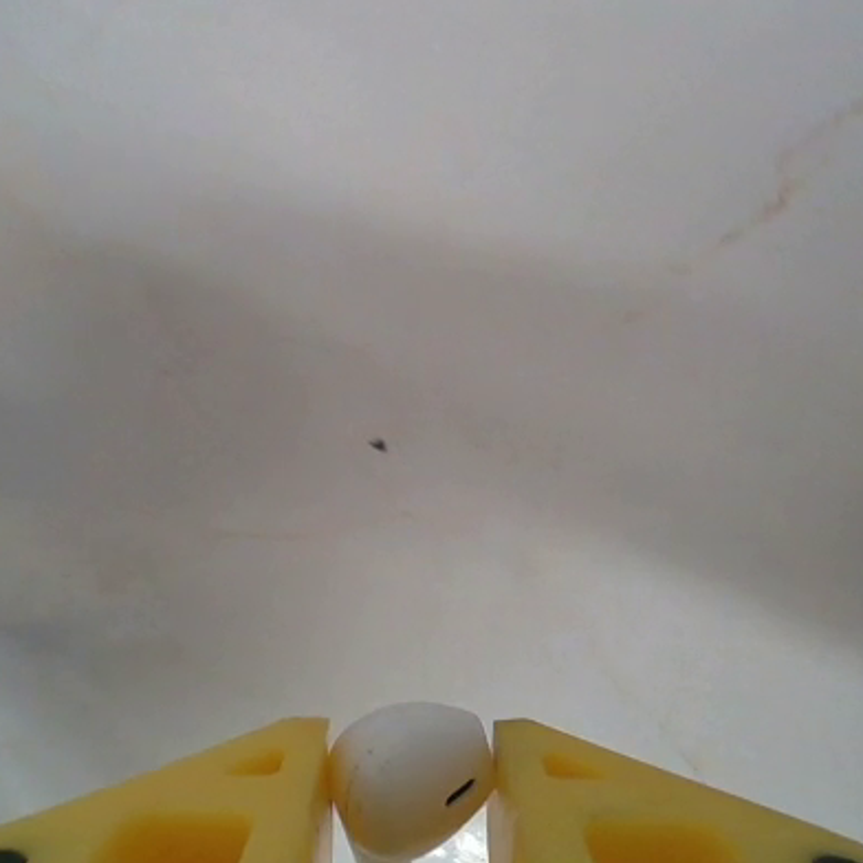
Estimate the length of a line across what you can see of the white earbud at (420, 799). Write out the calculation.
Actual size ≈ 1.4 cm
Endpoints: (345, 827), (492, 773)
Size in pixels = √((492 − 345)² + (827 − 773)²) = 157 px
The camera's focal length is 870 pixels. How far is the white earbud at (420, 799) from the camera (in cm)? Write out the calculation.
Depth = focal length × actual size / size in pixels = 870 × 1.4 / 157 = 7.8 cm
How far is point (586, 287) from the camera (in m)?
0.163
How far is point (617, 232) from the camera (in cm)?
16.0
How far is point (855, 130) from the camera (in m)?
0.141
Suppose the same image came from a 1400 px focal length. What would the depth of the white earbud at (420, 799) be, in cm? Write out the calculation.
Depth = focal length × actual size / size in pixels = 1400 × 1.4 / 157 = 12.5 cm
